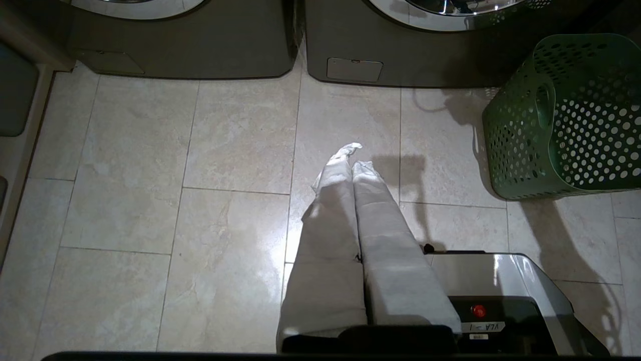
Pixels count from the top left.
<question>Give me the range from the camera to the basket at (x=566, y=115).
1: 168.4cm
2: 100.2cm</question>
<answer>2: 100.2cm</answer>
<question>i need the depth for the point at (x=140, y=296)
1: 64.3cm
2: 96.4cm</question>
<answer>2: 96.4cm</answer>
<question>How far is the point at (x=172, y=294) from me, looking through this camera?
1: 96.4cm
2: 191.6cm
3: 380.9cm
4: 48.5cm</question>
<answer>1: 96.4cm</answer>
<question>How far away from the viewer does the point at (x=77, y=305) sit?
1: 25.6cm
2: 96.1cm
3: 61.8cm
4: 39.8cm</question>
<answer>2: 96.1cm</answer>
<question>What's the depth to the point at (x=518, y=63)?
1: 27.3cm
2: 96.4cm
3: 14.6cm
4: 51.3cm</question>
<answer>2: 96.4cm</answer>
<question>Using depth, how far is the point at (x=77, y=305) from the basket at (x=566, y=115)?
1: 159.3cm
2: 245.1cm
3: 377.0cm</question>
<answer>1: 159.3cm</answer>
